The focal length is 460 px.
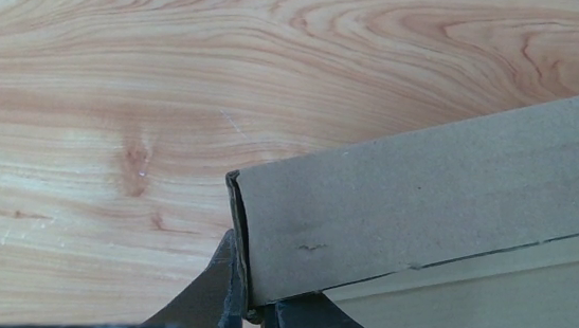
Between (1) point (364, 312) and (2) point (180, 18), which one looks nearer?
(1) point (364, 312)

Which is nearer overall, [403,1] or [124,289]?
[124,289]

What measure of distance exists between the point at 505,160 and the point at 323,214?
38mm

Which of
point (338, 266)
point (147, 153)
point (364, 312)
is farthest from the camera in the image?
point (147, 153)

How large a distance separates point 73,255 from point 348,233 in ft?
0.604

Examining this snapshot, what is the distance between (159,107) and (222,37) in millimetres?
50

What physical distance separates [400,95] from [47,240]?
19.6 centimetres

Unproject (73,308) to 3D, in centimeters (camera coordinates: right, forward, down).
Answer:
(-10.9, 22.0, 7.3)

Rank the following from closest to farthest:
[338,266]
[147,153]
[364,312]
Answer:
[338,266] → [364,312] → [147,153]

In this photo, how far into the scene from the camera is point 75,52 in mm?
246

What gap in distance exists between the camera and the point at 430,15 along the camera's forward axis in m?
0.243

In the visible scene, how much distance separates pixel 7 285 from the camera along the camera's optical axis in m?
0.223

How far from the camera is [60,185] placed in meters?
0.232

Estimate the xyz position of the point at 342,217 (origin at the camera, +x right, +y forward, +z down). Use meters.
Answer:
(0.010, 0.093, 0.011)

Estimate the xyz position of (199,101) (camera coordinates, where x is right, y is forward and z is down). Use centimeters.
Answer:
(-4.7, 23.8, -3.3)

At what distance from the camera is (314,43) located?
24.2cm

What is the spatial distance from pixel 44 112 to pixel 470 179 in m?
0.225

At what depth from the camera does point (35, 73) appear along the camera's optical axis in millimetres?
244

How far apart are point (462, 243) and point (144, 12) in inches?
8.59

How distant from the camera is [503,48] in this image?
239mm

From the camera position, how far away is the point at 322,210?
0.094 meters

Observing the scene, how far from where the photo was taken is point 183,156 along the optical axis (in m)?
0.233

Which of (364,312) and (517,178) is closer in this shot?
(517,178)
